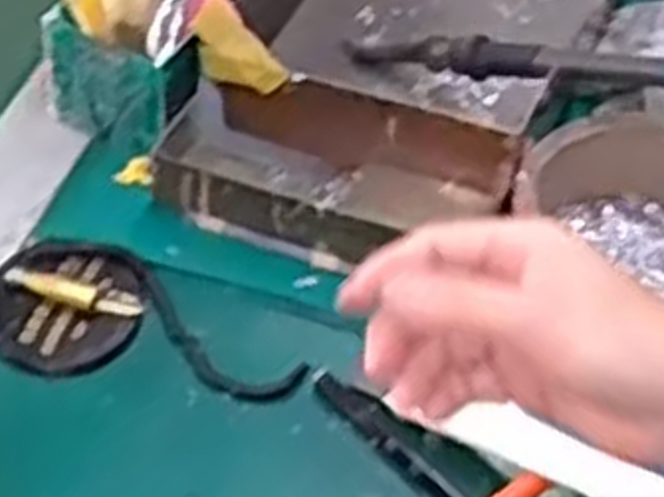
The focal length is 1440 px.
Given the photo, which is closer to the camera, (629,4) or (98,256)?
(98,256)

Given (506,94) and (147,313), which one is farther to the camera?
(506,94)

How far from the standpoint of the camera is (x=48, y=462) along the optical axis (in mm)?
598

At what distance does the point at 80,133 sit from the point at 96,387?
0.150m

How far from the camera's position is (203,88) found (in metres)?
0.695

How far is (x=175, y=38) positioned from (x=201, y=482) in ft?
0.686

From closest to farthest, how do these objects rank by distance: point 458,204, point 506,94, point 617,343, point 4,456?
point 617,343 → point 4,456 → point 458,204 → point 506,94

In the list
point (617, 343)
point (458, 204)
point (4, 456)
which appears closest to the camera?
point (617, 343)

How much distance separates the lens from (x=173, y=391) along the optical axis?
2.065ft

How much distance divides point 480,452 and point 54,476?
0.172 meters

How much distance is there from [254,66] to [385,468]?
0.639ft

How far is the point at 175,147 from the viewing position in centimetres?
70.7

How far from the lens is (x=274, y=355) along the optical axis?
0.634 meters

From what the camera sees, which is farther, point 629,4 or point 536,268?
point 629,4

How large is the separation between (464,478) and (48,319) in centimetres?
19.2

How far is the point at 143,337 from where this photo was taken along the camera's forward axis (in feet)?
2.100

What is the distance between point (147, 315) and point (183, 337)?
0.018m

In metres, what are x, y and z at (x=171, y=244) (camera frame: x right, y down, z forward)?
(-0.075, -0.002, 0.677)

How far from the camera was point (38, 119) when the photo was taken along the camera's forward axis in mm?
725

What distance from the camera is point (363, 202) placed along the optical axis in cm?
67.0

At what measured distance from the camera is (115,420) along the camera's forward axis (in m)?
0.618

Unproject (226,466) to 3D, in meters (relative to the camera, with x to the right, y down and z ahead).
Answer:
(-0.043, 0.089, 0.605)

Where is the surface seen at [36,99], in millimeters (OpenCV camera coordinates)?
(-150, -76, 736)
